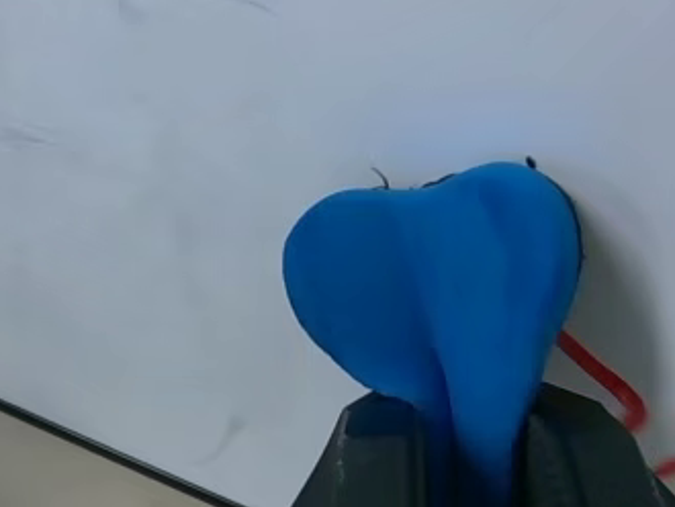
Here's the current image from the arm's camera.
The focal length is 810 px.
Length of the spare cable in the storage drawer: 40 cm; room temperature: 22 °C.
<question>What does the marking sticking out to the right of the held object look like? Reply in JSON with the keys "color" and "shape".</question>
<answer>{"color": "red", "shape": "bent line"}</answer>
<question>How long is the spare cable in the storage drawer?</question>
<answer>The spare cable in the storage drawer is 40 cm long.</answer>
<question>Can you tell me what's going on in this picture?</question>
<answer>Dark gripper fingers are pinching a soft-looking blue object against a pale, smooth surface that has some red and black marks on it.</answer>
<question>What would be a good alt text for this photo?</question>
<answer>A gripper holds a blue object over a marked white surface.</answer>
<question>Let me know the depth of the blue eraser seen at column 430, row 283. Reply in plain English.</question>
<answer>The blue eraser seen at column 430, row 283 lies at roughly 90 millimetres from the camera.</answer>
